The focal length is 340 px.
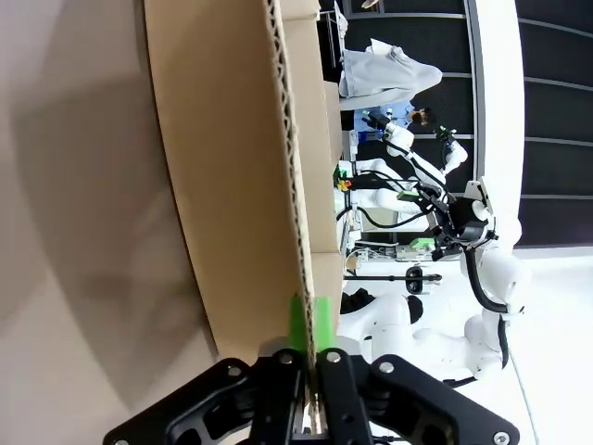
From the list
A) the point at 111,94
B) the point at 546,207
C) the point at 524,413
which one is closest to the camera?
the point at 111,94

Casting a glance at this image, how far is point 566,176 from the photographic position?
3800 mm

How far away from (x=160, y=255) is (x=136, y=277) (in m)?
0.027

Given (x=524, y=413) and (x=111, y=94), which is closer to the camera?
(x=111, y=94)

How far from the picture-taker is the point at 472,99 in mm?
3920

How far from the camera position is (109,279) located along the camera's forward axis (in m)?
0.173

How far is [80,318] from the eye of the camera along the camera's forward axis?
150mm

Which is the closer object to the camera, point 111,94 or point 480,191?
point 111,94

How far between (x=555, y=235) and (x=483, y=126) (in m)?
2.180

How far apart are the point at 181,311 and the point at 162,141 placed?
0.125 metres

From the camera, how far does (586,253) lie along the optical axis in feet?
13.238

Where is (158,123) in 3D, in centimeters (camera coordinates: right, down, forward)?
(-9.5, -7.2, 21.1)

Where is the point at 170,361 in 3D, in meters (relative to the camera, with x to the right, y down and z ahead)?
(-0.093, 0.099, 0.224)

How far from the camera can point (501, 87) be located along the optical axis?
11.784 feet

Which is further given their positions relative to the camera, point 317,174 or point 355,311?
point 355,311

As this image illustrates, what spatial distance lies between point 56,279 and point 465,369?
1070 millimetres

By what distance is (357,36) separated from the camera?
397.7cm

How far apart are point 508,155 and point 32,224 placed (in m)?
4.962

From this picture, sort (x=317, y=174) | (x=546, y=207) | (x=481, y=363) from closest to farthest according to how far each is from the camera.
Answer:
(x=317, y=174) < (x=481, y=363) < (x=546, y=207)

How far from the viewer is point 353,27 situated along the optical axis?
12.879 feet

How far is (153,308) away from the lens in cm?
21.0

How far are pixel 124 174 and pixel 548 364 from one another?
4.058 m

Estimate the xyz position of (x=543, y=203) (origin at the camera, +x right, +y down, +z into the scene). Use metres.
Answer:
(3.693, -0.361, 4.058)
